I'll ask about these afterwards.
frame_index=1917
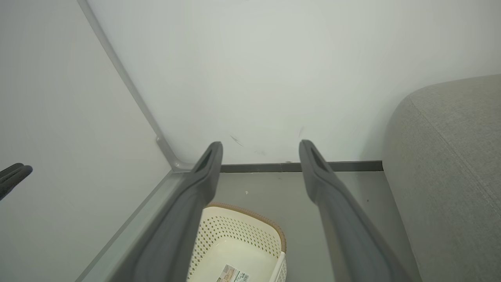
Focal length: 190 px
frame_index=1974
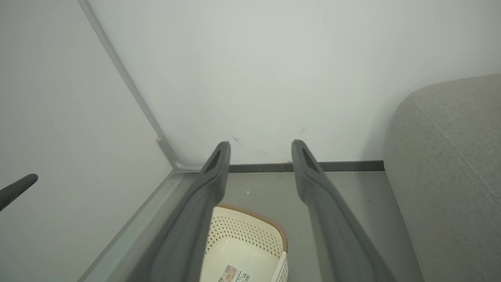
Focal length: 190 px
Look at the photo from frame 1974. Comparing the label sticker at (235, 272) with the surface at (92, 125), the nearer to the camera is the label sticker at (235, 272).
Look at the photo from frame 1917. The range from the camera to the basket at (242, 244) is 54.9 centimetres.
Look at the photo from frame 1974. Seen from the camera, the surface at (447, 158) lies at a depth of 26.4 centimetres.
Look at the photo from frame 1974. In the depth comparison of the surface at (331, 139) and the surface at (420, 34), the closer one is the surface at (420, 34).
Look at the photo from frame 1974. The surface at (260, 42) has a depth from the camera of 49.9 centimetres.
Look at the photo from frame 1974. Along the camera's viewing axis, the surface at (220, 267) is 52.4 centimetres out.
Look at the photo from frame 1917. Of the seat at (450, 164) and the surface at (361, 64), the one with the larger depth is the surface at (361, 64).
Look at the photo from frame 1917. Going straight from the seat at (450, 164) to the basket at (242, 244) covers 49.6 centimetres.
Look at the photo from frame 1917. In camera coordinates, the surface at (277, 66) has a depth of 52.2 centimetres.
